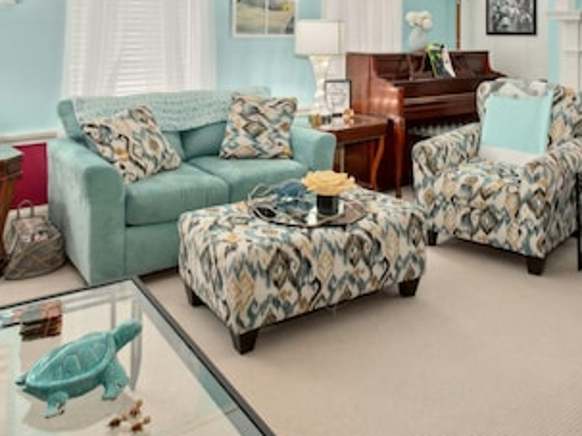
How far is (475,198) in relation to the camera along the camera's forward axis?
3.65 meters

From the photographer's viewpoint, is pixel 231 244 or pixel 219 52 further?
pixel 219 52

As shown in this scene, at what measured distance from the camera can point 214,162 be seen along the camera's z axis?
4181 millimetres

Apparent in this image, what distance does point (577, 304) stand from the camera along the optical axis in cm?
314

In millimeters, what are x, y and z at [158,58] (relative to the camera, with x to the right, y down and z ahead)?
(-936, -1140, 4619)

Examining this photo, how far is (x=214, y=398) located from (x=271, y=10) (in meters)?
3.96

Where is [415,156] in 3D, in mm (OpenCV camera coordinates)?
(764, -379, 3917)

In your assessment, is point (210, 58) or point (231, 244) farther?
point (210, 58)

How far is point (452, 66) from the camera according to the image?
18.3 ft

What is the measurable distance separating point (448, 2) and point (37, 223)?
430 cm

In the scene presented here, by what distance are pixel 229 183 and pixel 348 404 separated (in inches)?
69.8

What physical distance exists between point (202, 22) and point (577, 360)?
340 cm

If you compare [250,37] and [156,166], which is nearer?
[156,166]

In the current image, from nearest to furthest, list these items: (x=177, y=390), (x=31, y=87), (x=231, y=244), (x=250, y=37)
(x=177, y=390)
(x=231, y=244)
(x=31, y=87)
(x=250, y=37)

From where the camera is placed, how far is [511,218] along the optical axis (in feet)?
11.5

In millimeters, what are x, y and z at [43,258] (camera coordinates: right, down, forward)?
(-1357, 209, 3739)

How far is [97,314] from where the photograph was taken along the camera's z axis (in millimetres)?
2320

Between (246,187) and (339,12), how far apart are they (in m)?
2.31

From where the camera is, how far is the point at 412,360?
2.69 metres

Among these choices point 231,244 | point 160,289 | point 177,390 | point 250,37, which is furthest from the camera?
point 250,37

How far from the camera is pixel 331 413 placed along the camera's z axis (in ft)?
7.70

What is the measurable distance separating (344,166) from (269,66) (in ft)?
3.32

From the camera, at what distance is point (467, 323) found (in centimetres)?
299
